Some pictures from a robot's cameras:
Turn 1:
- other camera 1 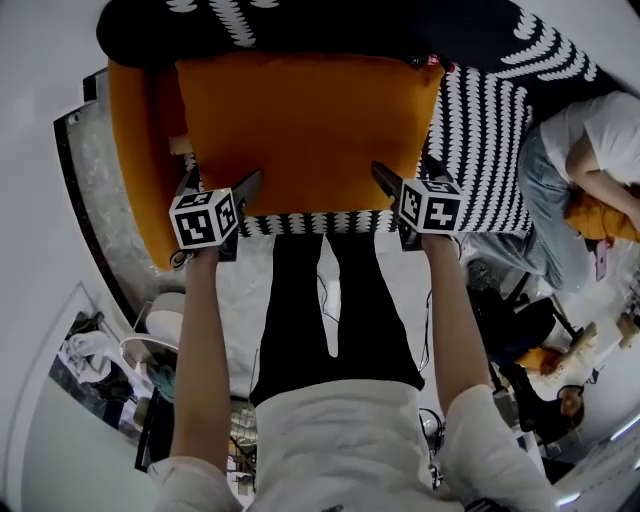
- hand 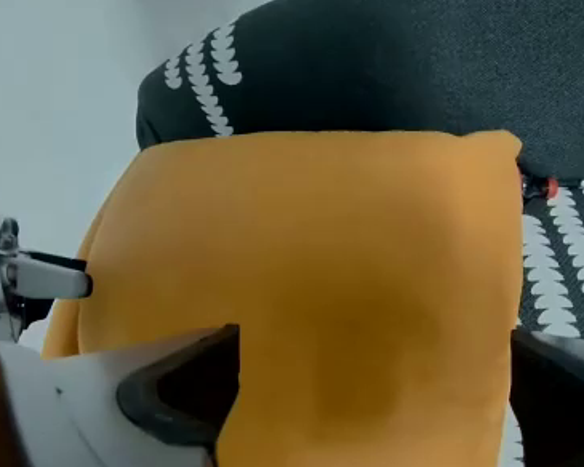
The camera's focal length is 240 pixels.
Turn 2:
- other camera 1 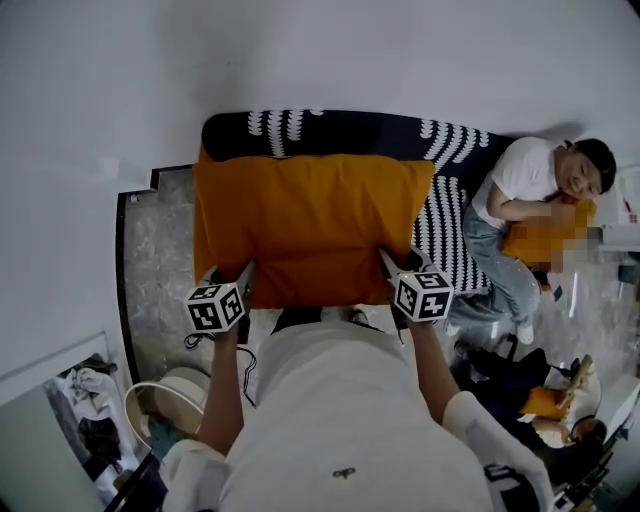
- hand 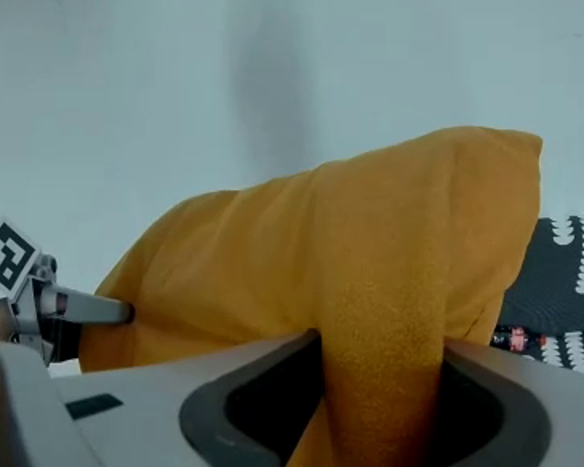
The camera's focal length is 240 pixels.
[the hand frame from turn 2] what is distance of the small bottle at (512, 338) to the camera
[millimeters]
407 millimeters.

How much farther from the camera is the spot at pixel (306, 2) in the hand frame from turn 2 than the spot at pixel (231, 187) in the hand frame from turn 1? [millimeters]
157 millimeters.

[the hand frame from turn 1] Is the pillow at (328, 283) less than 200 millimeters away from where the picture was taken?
Yes.

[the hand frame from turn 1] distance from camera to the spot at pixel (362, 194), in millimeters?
159 millimeters.

